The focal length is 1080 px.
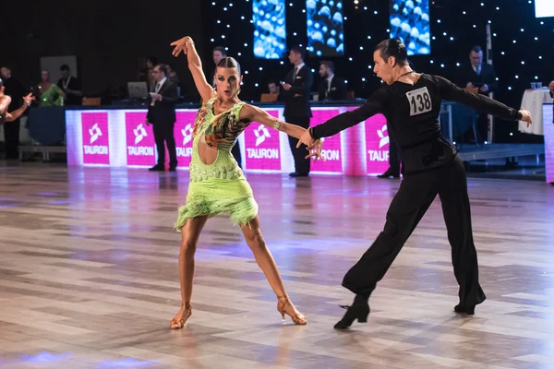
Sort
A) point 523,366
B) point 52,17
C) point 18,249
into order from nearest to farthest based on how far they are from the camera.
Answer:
1. point 523,366
2. point 18,249
3. point 52,17

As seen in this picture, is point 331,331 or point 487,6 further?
point 487,6

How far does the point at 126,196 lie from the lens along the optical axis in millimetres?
14523

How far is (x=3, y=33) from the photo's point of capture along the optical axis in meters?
29.2

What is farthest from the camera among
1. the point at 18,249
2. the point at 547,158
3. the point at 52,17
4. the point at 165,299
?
the point at 52,17

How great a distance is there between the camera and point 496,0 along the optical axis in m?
19.6

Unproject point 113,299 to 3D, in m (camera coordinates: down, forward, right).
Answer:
(0.78, 7.29, -1.11)

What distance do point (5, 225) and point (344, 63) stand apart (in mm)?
11672

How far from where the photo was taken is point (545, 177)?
1502cm

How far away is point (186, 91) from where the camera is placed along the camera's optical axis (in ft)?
80.9

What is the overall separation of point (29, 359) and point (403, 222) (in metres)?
2.19

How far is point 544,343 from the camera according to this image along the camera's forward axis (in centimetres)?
560

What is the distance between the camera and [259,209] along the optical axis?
1242 cm

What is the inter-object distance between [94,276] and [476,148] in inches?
396

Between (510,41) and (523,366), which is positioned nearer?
(523,366)

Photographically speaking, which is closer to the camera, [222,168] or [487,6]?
[222,168]

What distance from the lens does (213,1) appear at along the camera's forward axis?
79.4ft

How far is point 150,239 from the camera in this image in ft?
33.8

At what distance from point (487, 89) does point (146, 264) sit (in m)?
9.26

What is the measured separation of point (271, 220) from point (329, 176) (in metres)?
5.41

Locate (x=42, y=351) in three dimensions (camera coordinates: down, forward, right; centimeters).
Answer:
(90, 577, -125)

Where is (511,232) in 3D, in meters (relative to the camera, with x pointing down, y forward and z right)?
(0.44, 10.02, 2.17)

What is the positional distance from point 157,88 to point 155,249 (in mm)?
9289
